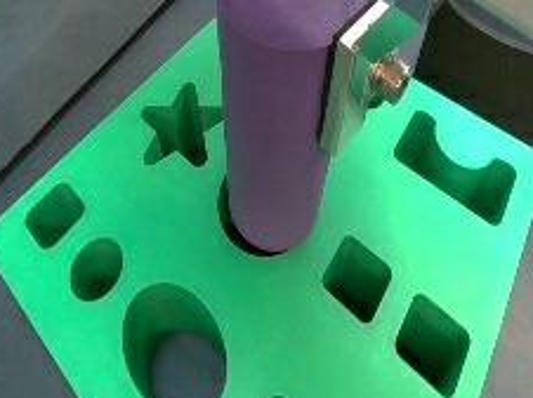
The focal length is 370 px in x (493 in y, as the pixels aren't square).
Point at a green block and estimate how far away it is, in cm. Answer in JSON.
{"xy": [109, 333], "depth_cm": 17.2}
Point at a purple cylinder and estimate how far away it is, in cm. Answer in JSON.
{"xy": [288, 85], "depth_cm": 11.6}
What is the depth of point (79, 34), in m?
0.325
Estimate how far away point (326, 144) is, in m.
0.132
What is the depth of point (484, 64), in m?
0.273
